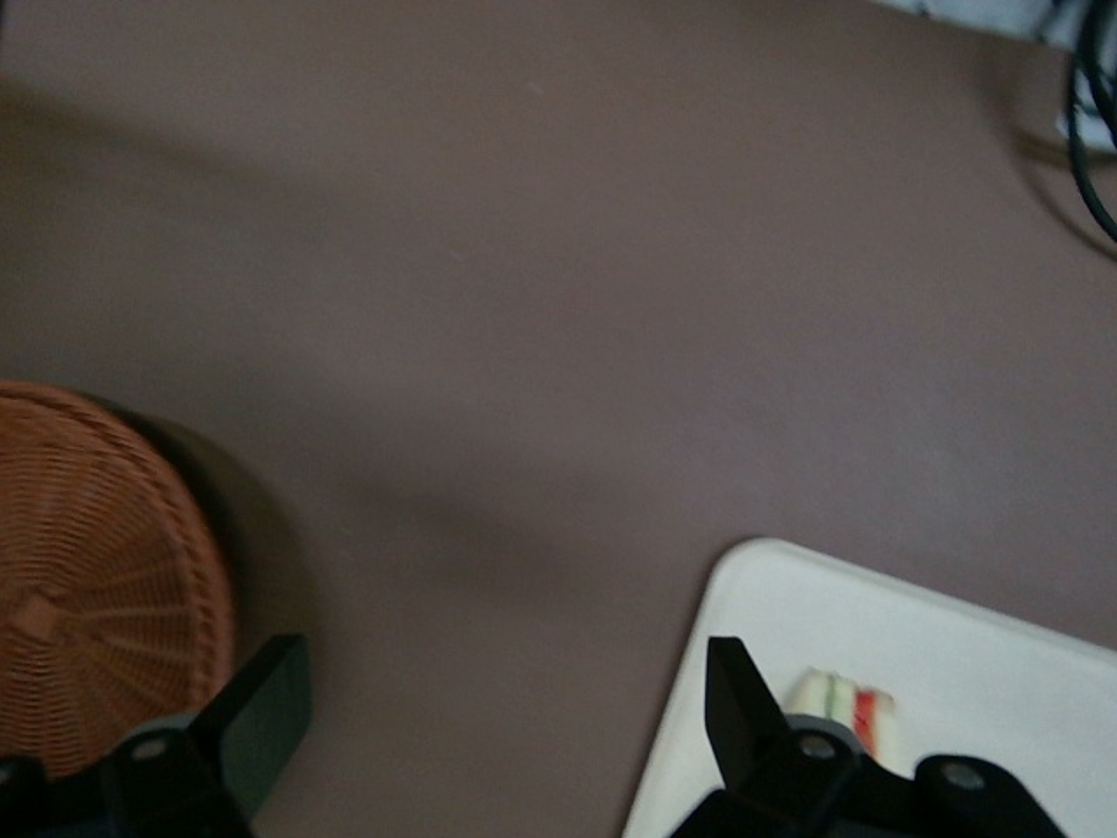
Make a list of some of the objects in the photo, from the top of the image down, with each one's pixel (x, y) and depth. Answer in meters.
1. brown wicker basket: [116, 597]; 0.415 m
2. white tray: [1039, 704]; 0.376 m
3. striped eraser: [868, 711]; 0.382 m

